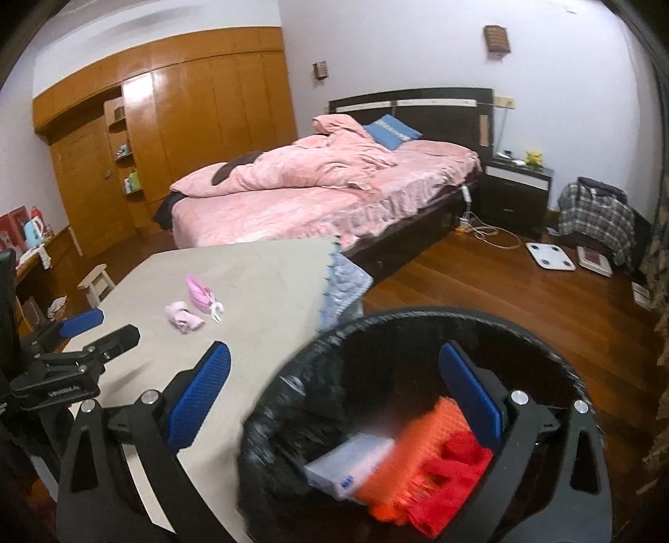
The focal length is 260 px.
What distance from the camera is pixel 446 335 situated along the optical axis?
0.287 meters

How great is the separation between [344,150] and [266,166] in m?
0.401

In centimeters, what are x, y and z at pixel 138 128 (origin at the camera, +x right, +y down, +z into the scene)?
(-230.9, -171.5, 195.9)

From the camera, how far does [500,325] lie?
258mm

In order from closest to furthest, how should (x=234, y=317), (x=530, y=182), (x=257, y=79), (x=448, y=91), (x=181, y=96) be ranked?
(x=234, y=317)
(x=530, y=182)
(x=448, y=91)
(x=181, y=96)
(x=257, y=79)

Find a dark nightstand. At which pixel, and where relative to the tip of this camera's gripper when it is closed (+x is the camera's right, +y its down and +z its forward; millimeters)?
[516, 192], offset (1187, -571, 1186)

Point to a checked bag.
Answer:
(598, 217)

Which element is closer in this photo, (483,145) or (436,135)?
(483,145)

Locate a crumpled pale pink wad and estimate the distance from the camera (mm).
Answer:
[183, 317], 335 mm

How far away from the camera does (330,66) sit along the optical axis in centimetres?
233.1

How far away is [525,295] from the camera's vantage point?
0.978 m

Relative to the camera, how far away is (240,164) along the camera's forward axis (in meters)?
1.330

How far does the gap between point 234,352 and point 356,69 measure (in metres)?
2.973

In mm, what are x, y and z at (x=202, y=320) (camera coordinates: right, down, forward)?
(-206, 73, 356)

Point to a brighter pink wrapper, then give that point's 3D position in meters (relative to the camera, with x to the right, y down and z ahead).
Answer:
[199,295], at (-0.221, 0.035, 0.376)

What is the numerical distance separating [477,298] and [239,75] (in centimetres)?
363.1

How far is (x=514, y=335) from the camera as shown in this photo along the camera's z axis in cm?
24.1

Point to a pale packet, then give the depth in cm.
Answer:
(351, 459), 24.1 cm

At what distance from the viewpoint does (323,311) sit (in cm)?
39.3

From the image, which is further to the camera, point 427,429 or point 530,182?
point 530,182

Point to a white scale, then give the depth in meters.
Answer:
(549, 256), 1.164 meters

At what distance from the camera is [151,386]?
10.06 inches

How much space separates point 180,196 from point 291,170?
3.361 feet
